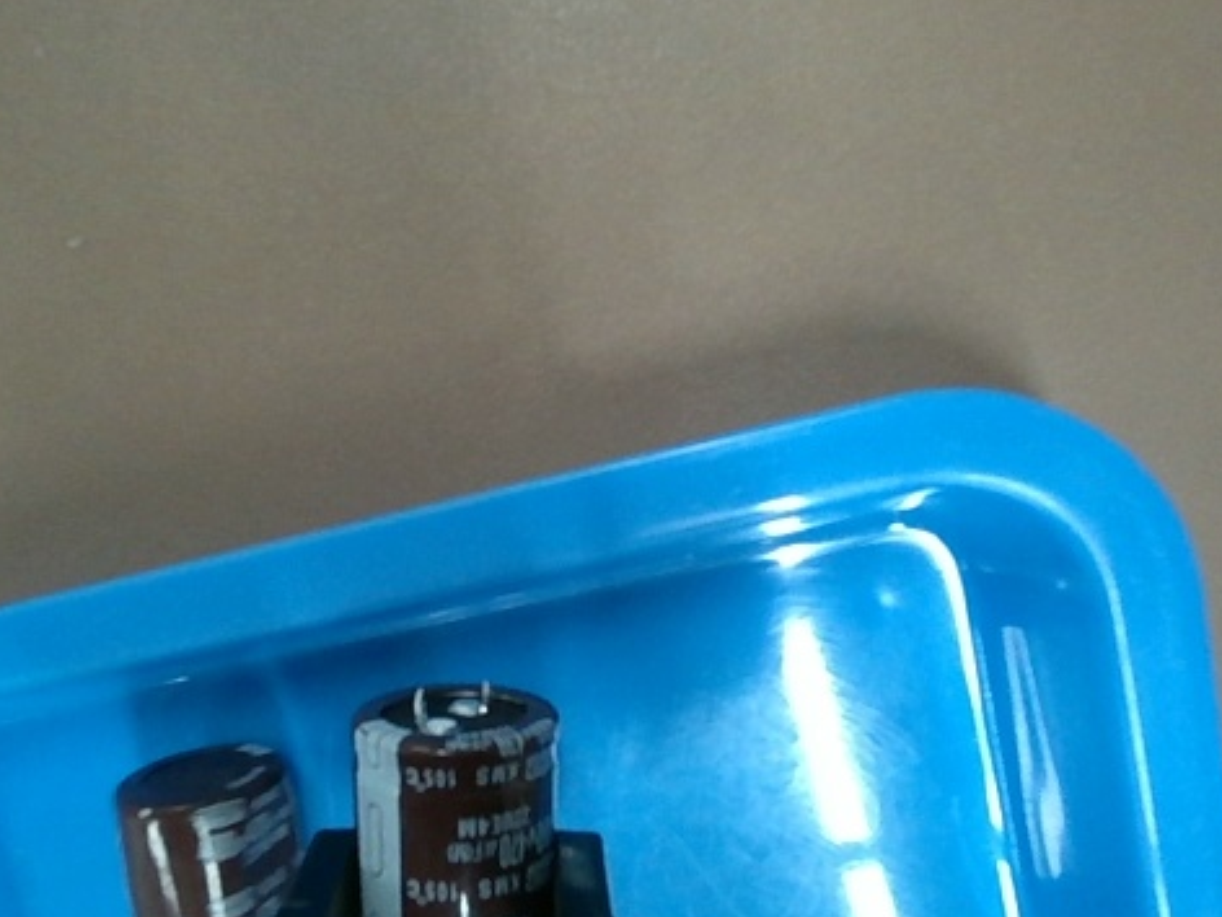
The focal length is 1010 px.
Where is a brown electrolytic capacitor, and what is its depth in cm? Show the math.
Pixel: (459, 845)
Edges: (358, 867), (552, 867)
Apparent size = 552 - 358 = 194 px
True size ~ 2.7 cm
Depth = focal length * true size / apparent size = 1010 * 2.7 / 194 = 14.1 cm
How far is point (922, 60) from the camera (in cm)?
15.8
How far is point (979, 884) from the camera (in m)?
0.179
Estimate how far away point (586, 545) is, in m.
0.145
